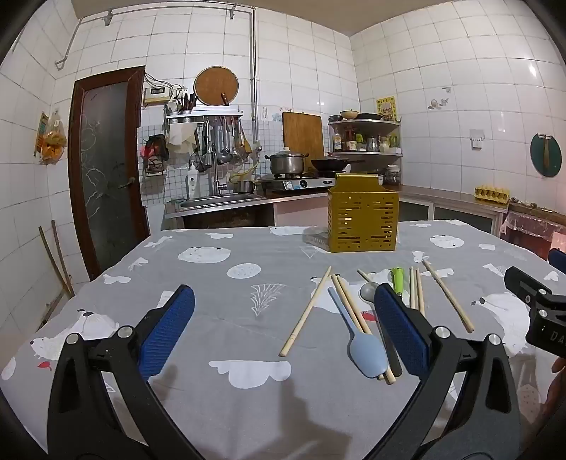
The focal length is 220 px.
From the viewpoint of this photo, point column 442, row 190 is 1.53 metres away.
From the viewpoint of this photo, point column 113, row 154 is 1.20 metres away.
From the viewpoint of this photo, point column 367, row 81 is 2.03 metres away.
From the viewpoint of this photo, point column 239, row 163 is 1.66 metres away.
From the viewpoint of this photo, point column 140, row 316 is 0.24 metres away.
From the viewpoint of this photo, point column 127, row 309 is 0.25 metres away.
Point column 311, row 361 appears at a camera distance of 0.19 metres.
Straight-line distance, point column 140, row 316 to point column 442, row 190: 2.09 metres.
